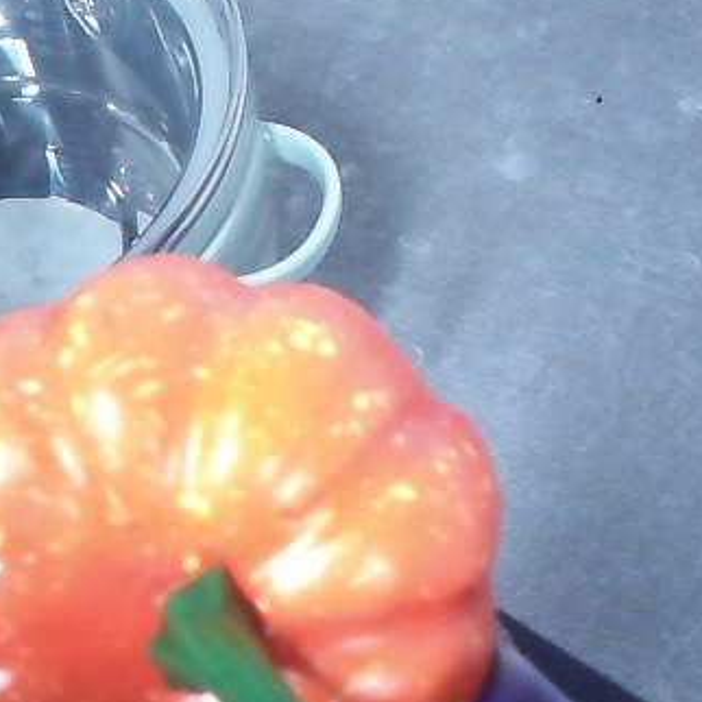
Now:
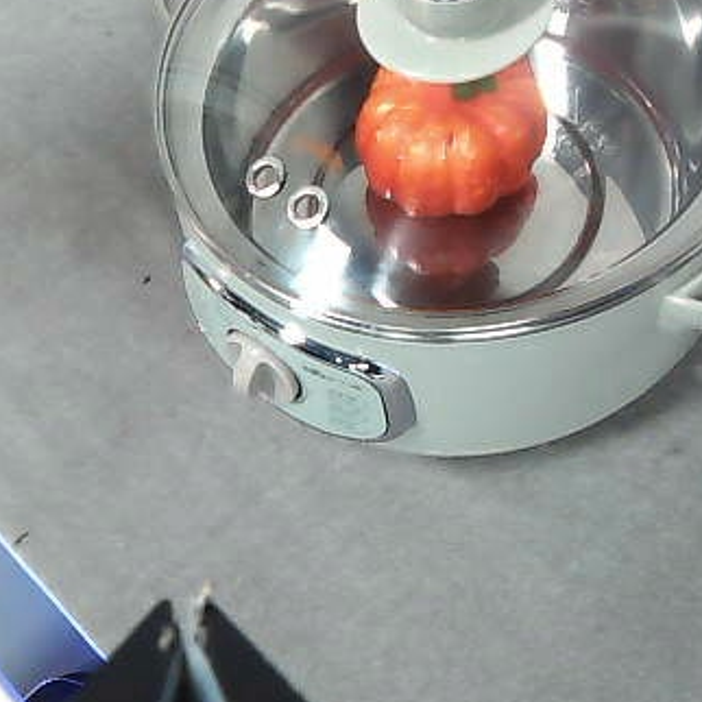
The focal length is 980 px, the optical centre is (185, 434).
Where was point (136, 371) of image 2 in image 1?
out of view
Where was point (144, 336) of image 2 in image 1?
out of view
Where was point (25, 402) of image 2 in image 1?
out of view
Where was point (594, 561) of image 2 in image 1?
hidden
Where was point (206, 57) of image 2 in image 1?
out of view
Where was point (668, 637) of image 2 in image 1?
hidden
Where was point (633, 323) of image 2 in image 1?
hidden
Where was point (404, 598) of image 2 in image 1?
out of view
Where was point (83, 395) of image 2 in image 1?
out of view
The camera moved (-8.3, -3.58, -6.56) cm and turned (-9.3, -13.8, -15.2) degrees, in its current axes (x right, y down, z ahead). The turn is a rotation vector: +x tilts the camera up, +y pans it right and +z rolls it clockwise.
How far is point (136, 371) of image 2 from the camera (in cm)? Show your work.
In image 1: out of view, so can't triangulate
Depth ≈ 52.6 cm
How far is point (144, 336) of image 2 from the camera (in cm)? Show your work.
In image 1: out of view, so can't triangulate
Depth ≈ 53.3 cm
